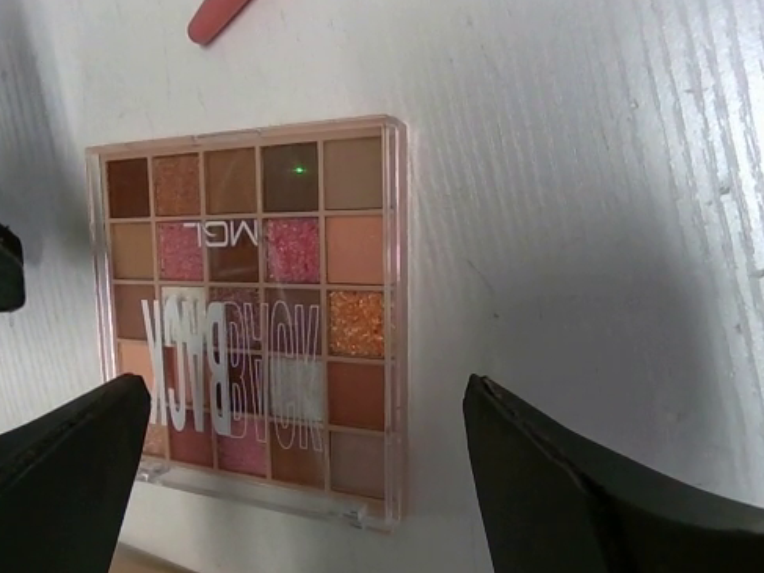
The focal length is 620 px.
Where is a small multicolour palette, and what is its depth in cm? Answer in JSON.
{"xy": [248, 245], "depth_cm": 17.1}
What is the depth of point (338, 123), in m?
0.16
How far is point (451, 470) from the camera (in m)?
0.16
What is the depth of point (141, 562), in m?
0.21
